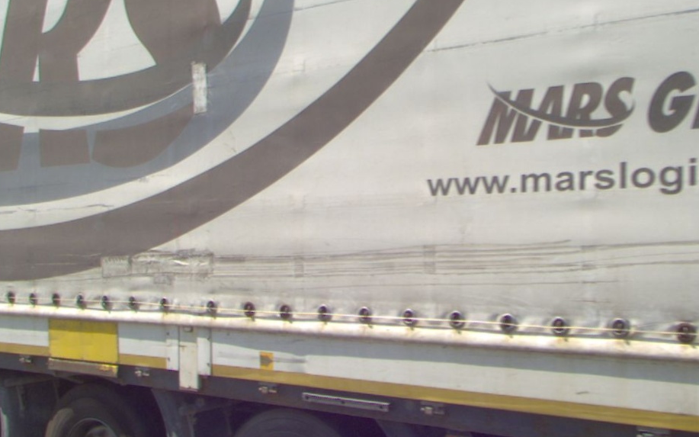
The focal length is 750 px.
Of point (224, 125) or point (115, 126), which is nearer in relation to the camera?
point (224, 125)

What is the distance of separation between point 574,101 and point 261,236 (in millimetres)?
1420

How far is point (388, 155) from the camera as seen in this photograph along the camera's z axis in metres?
2.97

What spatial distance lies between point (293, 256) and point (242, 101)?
70 centimetres

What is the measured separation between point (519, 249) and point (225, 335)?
142 cm

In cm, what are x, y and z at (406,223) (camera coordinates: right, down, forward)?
(22, 2, 291)

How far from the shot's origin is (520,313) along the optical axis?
105 inches

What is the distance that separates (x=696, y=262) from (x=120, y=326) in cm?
266

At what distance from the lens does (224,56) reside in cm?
339

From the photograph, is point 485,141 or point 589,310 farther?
point 485,141

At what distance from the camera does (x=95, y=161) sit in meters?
3.85

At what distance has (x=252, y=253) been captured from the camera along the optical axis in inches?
129

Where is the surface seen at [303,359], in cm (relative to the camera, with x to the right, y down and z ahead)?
(-20, 57, 314)

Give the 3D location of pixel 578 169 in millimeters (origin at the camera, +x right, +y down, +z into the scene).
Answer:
(793, -161, 2605)

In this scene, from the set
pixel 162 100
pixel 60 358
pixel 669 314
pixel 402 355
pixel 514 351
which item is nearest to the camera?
pixel 669 314

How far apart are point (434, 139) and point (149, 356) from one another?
1.77 meters

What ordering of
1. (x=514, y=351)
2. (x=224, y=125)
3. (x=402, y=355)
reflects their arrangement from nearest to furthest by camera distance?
(x=514, y=351), (x=402, y=355), (x=224, y=125)

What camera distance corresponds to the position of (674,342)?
2.39m

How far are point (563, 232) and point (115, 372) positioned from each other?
233cm

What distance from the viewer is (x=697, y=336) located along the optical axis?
92.3 inches

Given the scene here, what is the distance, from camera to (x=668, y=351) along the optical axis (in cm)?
238

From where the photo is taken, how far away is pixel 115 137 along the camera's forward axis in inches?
149

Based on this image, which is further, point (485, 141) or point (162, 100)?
point (162, 100)
